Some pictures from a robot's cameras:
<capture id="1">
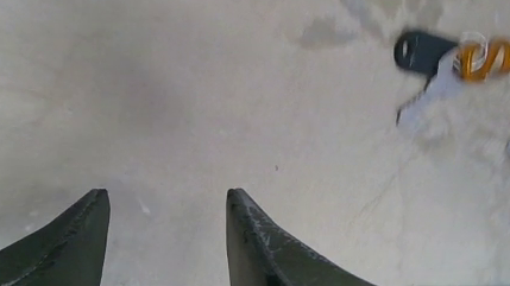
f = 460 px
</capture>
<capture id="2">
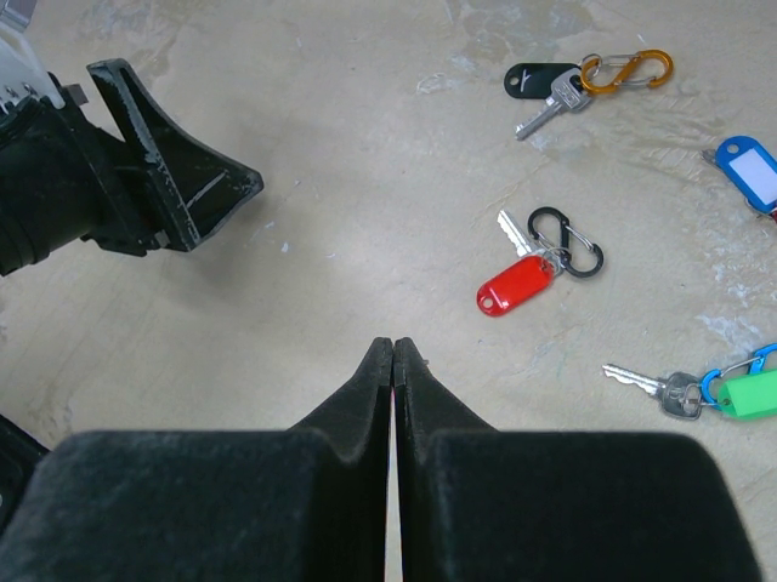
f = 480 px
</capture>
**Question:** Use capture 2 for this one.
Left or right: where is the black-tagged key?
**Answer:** right

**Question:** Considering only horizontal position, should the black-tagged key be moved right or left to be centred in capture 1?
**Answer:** left

